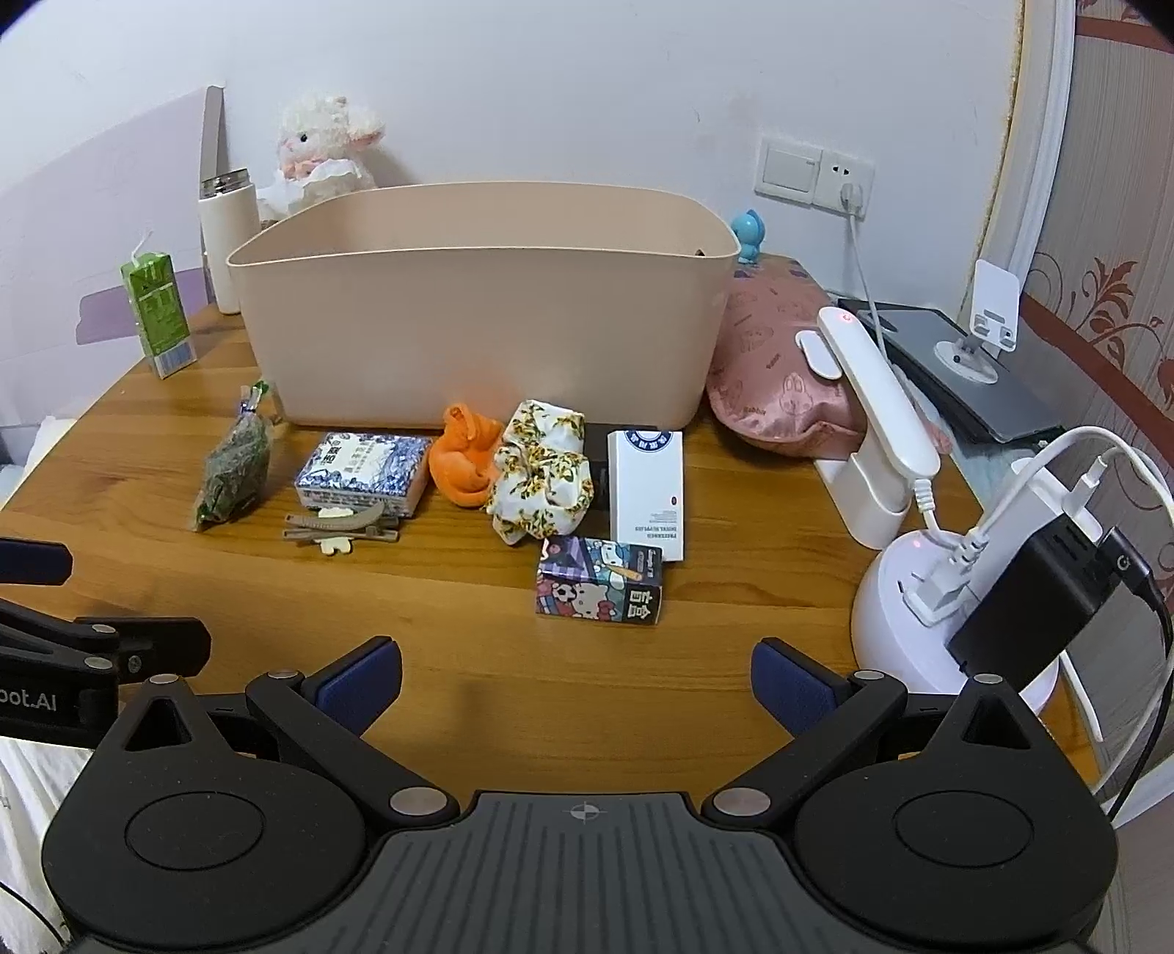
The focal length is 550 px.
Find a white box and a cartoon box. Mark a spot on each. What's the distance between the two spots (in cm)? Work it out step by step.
White box: pixel (646, 492), depth ~ 24.5 cm
Cartoon box: pixel (599, 580), depth ~ 21.7 cm
Offset across the image ~ 4.2 cm
Depth offset = 24.5 - 21.7 = 2.8 cm
Straight-line distance = sqrt(offset across the image**2 + depth offset**2) = sqrt(4.2**2 + 2.8**2) = 5.0 cm
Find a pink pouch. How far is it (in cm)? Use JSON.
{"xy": [778, 382], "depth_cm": 29.4}
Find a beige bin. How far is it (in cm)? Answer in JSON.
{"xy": [478, 331], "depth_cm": 26.2}
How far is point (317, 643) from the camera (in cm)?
21.1
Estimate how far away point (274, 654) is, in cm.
20.4
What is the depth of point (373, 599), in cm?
23.1
